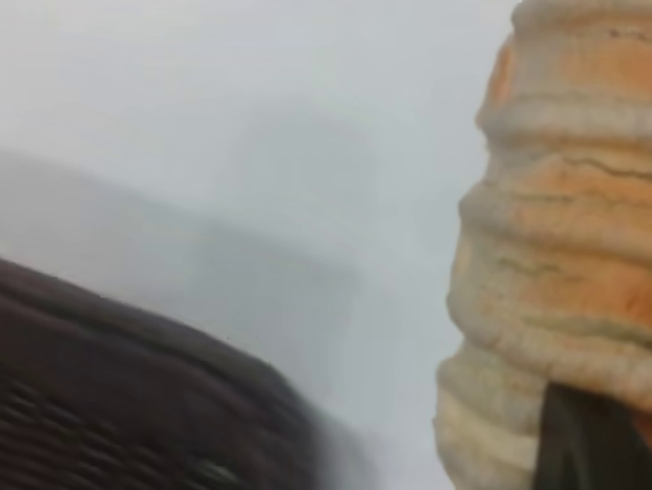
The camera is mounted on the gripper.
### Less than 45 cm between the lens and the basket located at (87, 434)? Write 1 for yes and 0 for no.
1

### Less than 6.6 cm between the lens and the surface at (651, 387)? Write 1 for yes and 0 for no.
0

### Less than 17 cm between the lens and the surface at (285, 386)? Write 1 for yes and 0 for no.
0

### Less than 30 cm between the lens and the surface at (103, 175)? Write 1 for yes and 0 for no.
0

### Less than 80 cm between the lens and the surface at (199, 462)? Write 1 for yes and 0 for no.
1

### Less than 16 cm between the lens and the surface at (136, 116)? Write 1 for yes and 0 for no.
0

